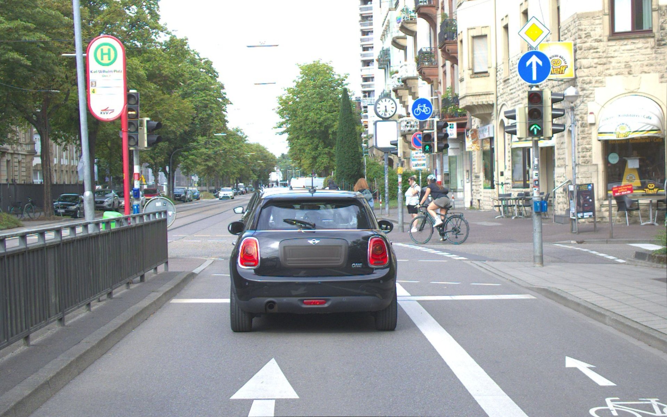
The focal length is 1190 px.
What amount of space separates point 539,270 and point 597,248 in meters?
5.29

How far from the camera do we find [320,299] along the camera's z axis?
1118 cm

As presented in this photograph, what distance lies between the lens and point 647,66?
32496 mm

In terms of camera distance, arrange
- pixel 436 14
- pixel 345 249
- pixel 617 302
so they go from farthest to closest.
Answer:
pixel 436 14 > pixel 617 302 > pixel 345 249

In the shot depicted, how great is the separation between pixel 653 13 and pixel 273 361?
31525 mm

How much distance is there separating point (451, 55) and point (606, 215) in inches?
1351

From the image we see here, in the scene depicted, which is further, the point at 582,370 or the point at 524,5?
the point at 524,5

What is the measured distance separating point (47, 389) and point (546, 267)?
13429 mm

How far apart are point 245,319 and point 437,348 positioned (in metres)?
1.99

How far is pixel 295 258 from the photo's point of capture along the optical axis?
1103 cm

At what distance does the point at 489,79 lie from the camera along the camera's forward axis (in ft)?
156

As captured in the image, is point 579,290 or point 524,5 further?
point 524,5

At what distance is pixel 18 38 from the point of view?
55872 mm

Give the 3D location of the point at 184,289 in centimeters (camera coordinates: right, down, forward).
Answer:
(-201, 116, 1635)

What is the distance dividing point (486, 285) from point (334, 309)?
646 centimetres

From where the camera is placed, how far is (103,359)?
397 inches

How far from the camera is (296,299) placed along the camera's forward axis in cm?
1123

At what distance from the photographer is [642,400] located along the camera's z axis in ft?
27.3

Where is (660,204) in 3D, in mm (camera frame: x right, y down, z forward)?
(8947, 7, 32391)

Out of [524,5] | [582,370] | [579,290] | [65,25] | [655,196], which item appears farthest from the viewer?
[65,25]

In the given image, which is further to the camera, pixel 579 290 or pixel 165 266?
pixel 165 266

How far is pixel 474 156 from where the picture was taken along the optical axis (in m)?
57.1

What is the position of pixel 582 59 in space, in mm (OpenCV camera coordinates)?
(7030, -4009, 33293)
